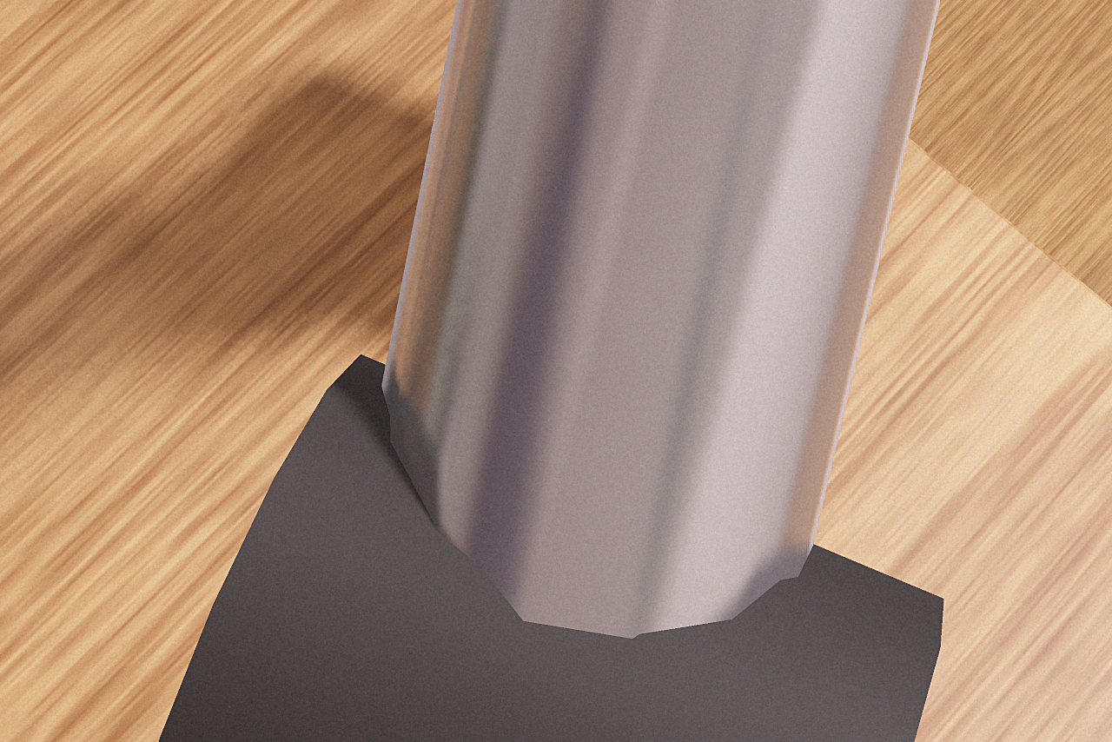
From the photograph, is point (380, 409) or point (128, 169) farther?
point (128, 169)

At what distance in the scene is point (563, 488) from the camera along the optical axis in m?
0.306

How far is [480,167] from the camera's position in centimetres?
30.9

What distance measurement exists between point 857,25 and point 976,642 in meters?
0.543

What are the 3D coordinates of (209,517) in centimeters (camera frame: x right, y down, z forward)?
(-11.4, 4.8, 81.1)

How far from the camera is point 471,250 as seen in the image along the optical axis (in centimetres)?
31.0

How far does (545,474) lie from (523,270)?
1.00 inches

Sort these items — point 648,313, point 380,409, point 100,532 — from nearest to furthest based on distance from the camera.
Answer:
point 648,313 → point 380,409 → point 100,532

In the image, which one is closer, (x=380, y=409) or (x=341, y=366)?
(x=380, y=409)

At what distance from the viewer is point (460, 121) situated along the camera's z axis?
12.32 inches

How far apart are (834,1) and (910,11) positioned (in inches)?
0.56

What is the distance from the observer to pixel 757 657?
0.312 metres

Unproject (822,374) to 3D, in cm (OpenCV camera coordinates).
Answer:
(3.4, 0.1, 31.6)

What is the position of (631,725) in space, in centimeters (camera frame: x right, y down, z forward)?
(0.9, 4.4, 30.6)

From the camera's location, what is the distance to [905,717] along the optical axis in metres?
0.311

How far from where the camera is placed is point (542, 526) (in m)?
0.307

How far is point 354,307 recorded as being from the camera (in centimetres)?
83.9

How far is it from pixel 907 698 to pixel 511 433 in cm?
6.1

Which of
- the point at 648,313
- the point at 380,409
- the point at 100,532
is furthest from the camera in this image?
the point at 100,532

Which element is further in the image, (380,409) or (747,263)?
(380,409)

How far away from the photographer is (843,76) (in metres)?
0.301

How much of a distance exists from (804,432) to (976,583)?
0.523 m

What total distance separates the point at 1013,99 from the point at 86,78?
3.577 ft
